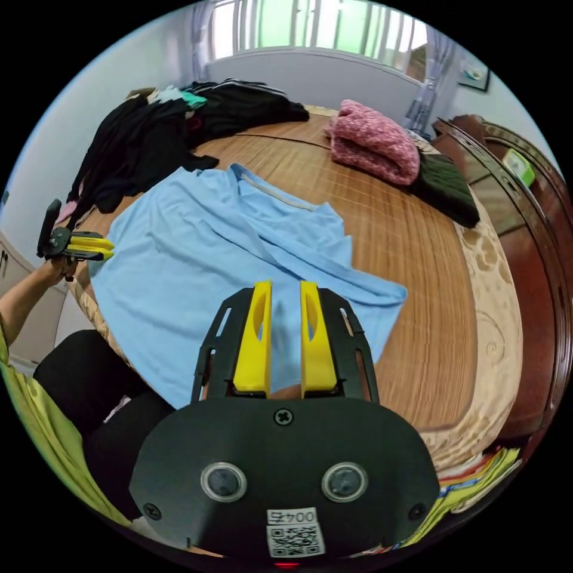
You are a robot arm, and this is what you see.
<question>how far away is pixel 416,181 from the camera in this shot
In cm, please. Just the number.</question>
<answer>35.9</answer>
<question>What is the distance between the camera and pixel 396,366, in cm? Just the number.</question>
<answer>21.7</answer>
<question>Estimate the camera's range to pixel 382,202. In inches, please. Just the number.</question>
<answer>14.5</answer>
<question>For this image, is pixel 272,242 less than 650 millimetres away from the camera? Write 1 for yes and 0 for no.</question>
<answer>1</answer>
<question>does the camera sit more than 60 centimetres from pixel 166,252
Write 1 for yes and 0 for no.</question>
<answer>0</answer>
